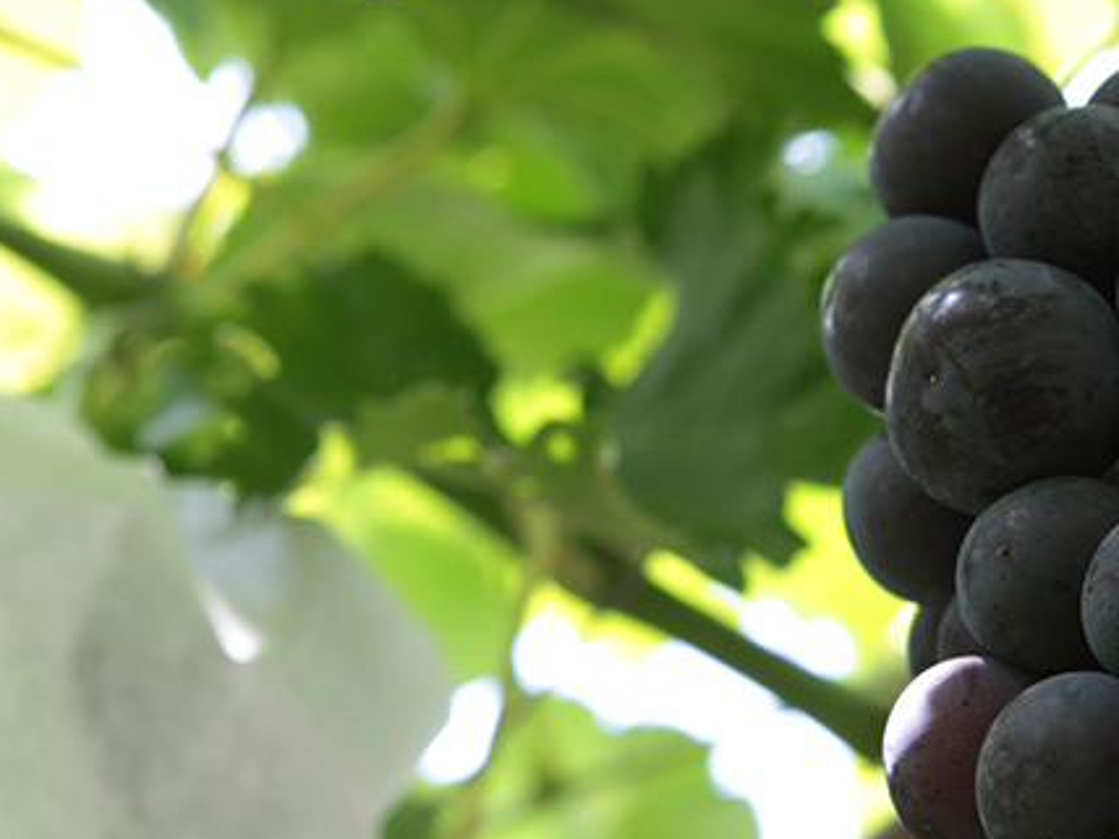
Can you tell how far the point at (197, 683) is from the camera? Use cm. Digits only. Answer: 39.5
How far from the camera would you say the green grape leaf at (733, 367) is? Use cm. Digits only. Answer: 42.1
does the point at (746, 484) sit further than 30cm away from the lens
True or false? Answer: true
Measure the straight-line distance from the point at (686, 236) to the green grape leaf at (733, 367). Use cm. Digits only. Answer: 3.3
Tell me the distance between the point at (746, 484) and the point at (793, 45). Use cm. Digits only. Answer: 10.5
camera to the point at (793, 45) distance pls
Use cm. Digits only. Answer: 47.3
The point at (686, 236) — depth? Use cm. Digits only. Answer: 44.0
